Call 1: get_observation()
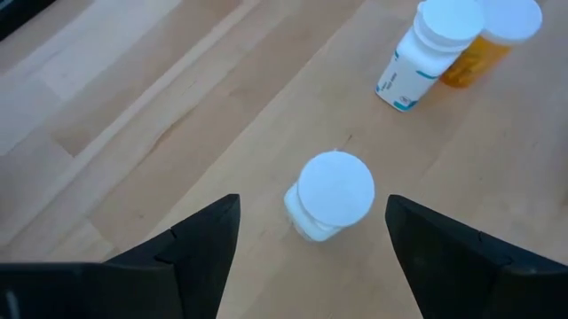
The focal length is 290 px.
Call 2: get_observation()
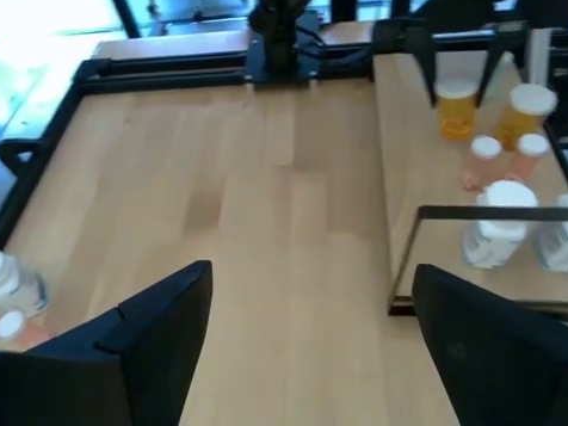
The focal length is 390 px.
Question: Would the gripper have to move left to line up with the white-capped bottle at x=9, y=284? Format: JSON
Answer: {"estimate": true}

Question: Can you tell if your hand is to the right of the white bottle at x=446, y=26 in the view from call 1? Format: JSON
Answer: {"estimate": false}

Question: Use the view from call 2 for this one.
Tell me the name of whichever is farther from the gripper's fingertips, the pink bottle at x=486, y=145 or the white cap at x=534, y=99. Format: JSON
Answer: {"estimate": "white cap"}

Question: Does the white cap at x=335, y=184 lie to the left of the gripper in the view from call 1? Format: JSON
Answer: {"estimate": false}

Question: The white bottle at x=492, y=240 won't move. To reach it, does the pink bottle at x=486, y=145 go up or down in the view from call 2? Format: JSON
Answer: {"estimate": "down"}

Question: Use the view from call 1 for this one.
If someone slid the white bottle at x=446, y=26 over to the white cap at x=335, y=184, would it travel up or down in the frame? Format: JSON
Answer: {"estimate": "down"}

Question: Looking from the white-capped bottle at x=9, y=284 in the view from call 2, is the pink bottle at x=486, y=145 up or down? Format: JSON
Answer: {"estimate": "up"}

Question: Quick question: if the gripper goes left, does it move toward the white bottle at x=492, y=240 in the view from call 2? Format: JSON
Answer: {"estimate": false}

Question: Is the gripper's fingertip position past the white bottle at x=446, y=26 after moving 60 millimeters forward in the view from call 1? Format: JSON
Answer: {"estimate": false}

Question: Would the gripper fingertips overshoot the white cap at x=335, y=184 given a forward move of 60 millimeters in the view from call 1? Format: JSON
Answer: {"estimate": true}

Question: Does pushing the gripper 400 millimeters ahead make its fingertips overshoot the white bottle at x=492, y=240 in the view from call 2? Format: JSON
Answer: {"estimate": true}

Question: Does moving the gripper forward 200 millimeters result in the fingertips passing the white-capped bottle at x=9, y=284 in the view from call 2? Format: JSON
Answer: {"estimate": false}

